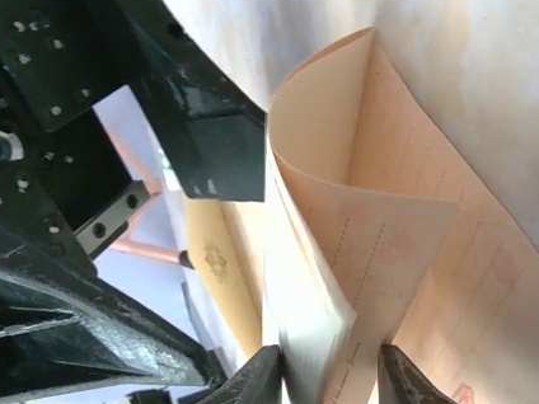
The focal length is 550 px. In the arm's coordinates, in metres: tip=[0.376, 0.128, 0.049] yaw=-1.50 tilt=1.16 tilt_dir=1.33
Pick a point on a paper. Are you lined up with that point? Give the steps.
Paper: pixel (454, 294)
Going straight down, the gripper lands at: (432, 324)
Error right in the picture ≈ 0.009 m
Error up in the picture ≈ 0.016 m
Picture right, in the arm's axes = (cos(yaw), sin(yaw)) = (cos(-1.50), sin(-1.50)) = (0.071, -0.997)
Picture up, in the arm's axes = (-sin(yaw), cos(yaw)) = (0.997, 0.071)
Move = error right × picture right + error up × picture up = 0.009 × (0.071, -0.997) + 0.016 × (0.997, 0.071) = (0.017, -0.008) m
New position = tip + move = (0.376, 0.128) + (0.017, -0.008) = (0.393, 0.120) m
Distance to move = √(0.017² + (-0.008)²) = 0.019 m
Lined up (within 0.02 m)? 0.019 < 0.02, so yes
